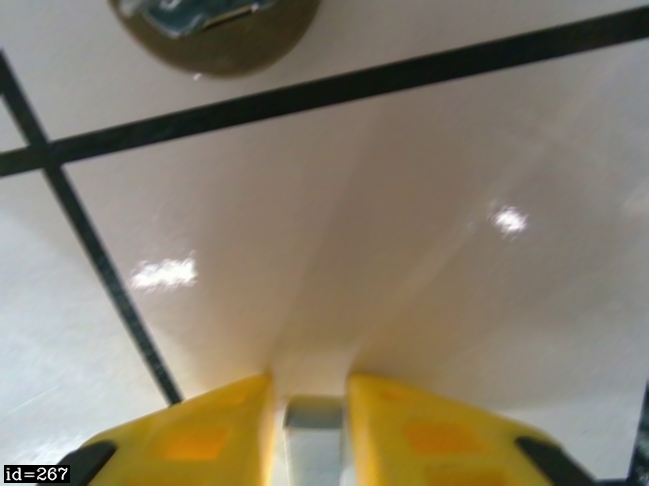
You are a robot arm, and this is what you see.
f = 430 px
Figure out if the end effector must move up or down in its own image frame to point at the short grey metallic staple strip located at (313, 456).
Needs to go down.

